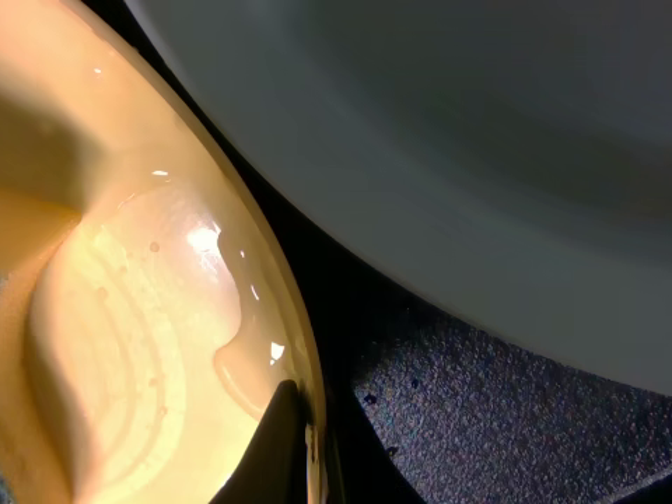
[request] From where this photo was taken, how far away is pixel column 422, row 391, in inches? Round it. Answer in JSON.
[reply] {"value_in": 4}
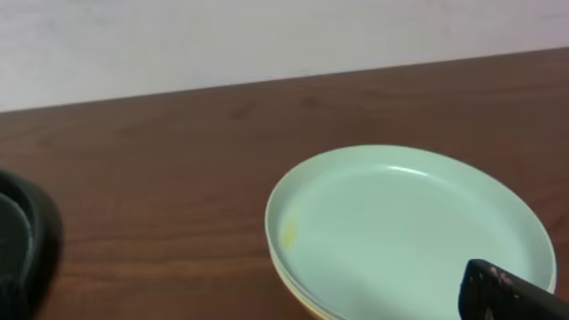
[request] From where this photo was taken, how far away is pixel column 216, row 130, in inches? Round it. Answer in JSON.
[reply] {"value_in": 20}
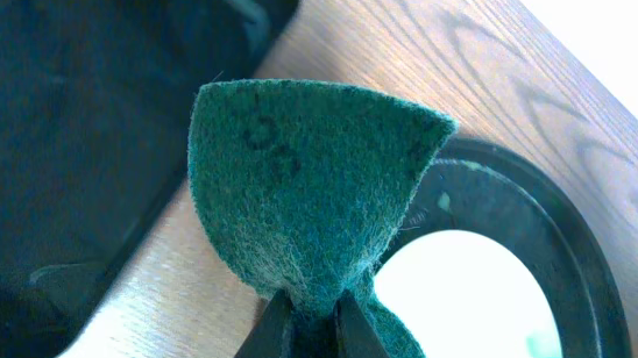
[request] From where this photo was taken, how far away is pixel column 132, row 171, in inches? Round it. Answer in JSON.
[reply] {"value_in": 9}
